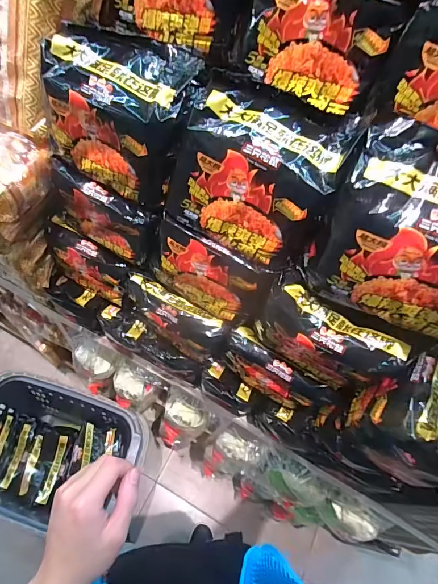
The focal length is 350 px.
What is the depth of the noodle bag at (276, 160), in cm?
46.6
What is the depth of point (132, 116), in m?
0.43
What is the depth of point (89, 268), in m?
0.68
